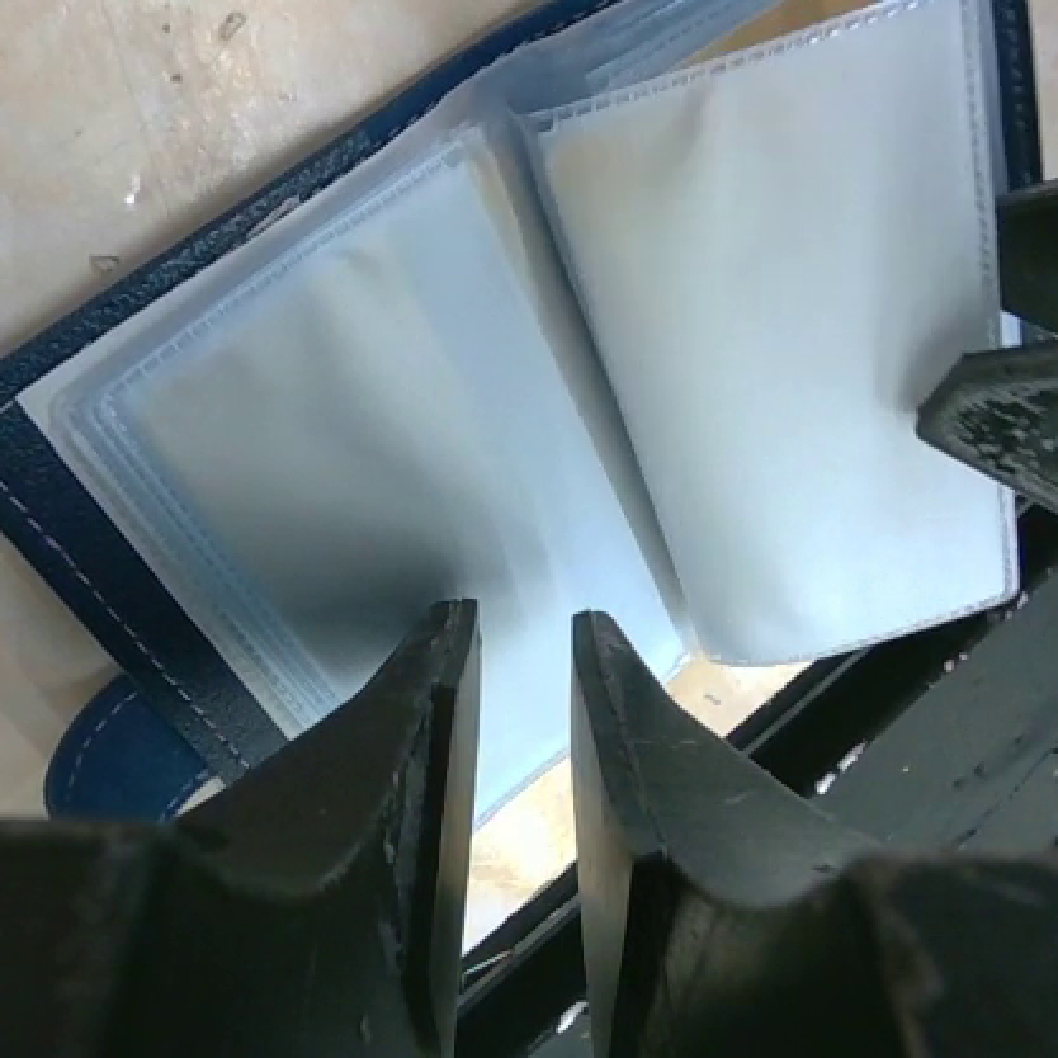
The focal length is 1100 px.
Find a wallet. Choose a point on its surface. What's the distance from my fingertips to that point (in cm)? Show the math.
Where the fingertips would meet: pixel (515, 640), depth: about 14.9 cm
Wallet: pixel (523, 376), depth: about 14.6 cm
Ahead = object depth - fingertip depth = 14.6 - 14.9 = -0.3 cm
Right of the fingertips: about 0.1 cm
Down from the fingertips: about -3.5 cm
Straight-line distance = sqrt(ahead^2 + right^2 + down^2) = sqrt((-0.3)^2 + 0.1^2 + (-3.5)^2) = 3.5 cm
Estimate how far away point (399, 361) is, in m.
0.133
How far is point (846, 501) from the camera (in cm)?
15.6
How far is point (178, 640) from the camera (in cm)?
13.0
